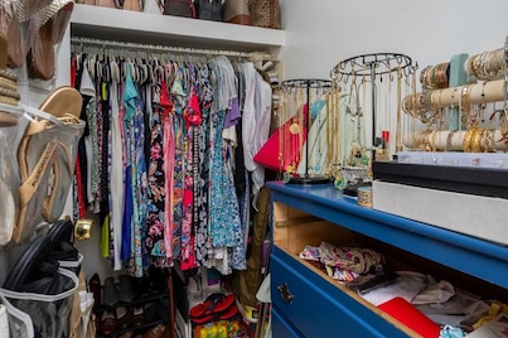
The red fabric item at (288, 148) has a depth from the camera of 1.4 m.
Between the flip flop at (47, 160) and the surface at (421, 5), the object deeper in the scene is the surface at (421, 5).
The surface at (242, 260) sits 1.8 m from the camera.
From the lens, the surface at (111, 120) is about 1.6 m away.
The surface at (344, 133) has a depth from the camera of 1.2 m.
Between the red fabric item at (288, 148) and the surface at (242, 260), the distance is 0.7 m.
